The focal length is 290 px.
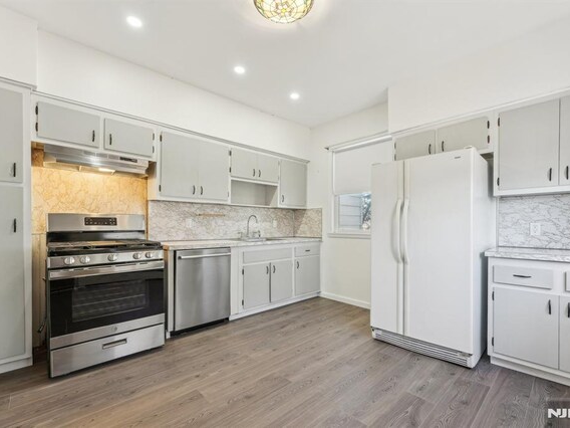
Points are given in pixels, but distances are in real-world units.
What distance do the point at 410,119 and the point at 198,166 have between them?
8.47 ft

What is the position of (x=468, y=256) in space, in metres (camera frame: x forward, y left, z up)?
(2.40, -1.54, -0.36)

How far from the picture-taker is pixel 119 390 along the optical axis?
6.89 feet

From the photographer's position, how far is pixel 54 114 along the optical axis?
259 cm

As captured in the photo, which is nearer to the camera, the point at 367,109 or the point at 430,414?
the point at 430,414

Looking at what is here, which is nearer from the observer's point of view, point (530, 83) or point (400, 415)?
point (400, 415)

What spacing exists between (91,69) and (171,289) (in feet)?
7.54

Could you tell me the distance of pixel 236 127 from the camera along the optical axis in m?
3.96

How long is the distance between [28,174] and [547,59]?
4492 millimetres

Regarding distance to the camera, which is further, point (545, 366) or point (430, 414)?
point (545, 366)

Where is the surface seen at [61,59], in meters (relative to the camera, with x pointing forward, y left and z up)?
(2.63, 2.03, 1.40)

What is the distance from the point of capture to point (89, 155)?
2.79m

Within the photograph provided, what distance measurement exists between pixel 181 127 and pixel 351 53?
80.6 inches

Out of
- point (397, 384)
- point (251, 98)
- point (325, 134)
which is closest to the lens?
point (397, 384)

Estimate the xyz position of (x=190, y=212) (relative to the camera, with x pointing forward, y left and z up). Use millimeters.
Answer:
(3816, 1254, 20)

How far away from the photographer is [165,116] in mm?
3286

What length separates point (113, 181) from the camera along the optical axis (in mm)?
3217

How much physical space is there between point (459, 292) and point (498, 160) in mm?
1312

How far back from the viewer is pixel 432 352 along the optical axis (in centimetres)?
261

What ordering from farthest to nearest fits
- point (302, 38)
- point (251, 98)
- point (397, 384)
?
point (251, 98), point (302, 38), point (397, 384)

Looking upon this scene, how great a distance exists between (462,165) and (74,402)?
342 centimetres

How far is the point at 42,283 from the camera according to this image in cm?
275

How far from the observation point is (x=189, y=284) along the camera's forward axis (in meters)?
3.15
